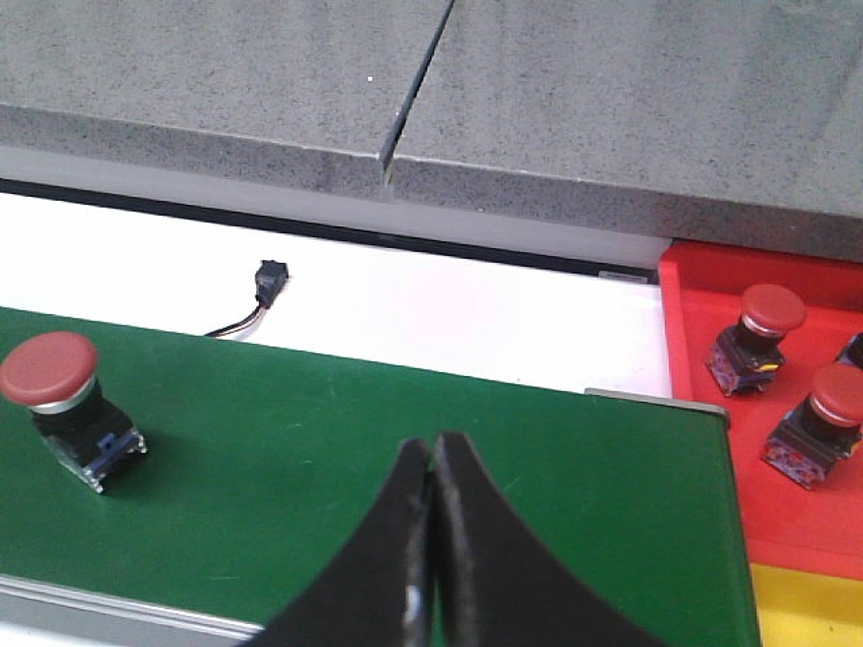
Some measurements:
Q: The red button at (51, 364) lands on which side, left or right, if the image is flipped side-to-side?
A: Right
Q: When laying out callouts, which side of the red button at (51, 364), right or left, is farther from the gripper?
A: Left
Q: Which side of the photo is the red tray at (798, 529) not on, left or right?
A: Left
